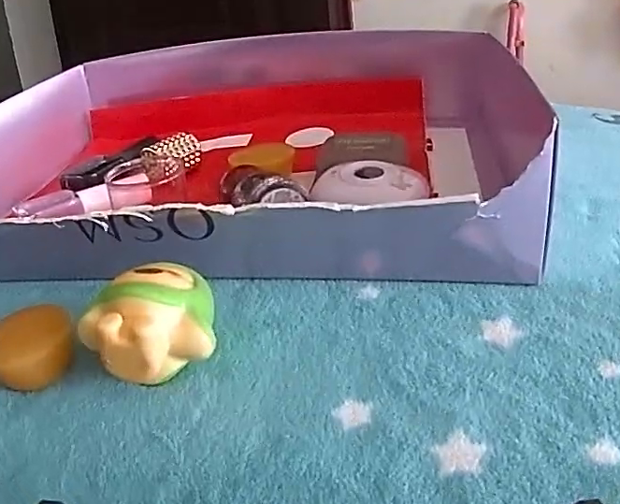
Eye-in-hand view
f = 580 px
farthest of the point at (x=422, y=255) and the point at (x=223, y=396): point at (x=422, y=255)
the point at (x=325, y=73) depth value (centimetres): 39.8
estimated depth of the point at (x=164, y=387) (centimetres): 18.2
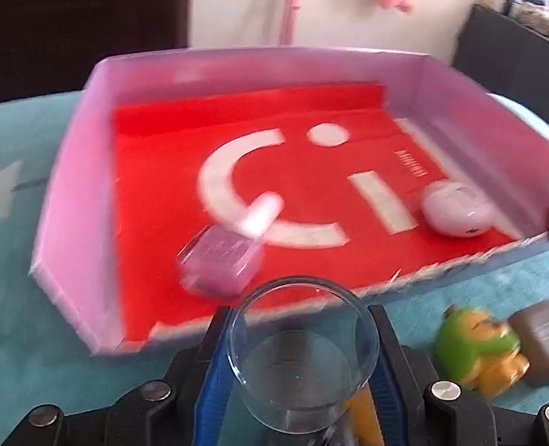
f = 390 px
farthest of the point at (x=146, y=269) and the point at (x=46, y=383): point at (x=146, y=269)
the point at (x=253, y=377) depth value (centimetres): 11.6
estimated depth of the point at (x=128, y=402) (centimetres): 7.3
